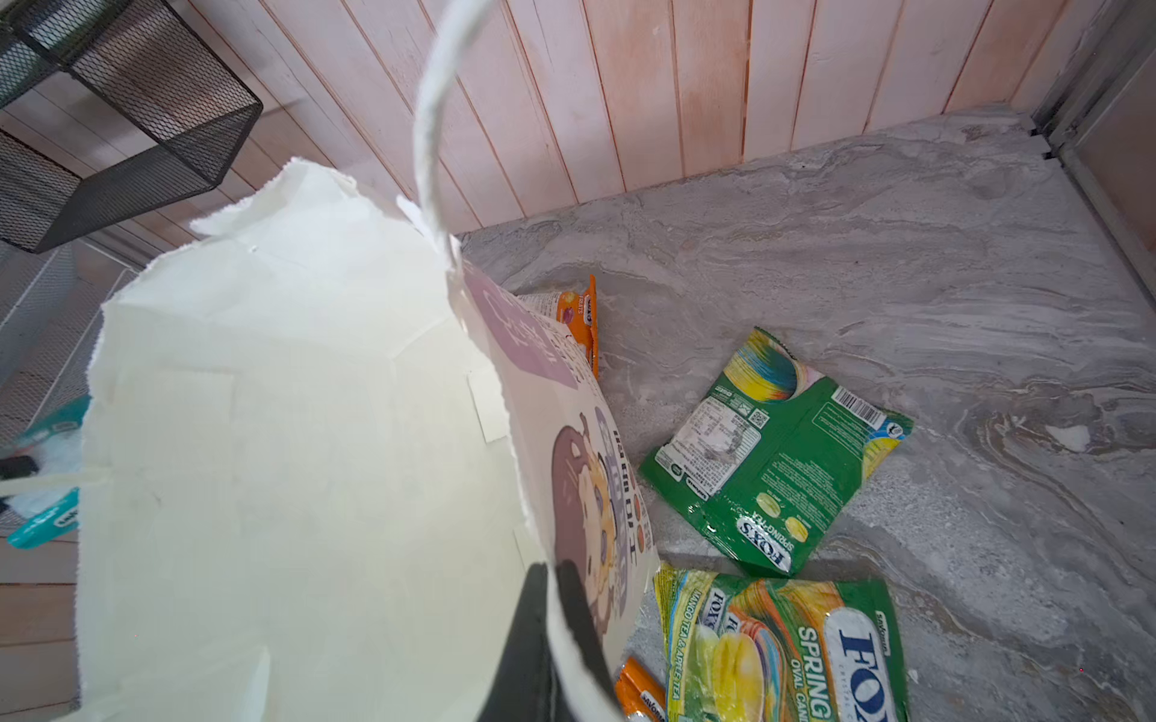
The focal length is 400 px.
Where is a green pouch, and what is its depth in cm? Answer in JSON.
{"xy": [780, 444], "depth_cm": 32.8}
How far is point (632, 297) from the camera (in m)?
0.462
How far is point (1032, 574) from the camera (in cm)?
26.9
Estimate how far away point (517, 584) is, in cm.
22.8
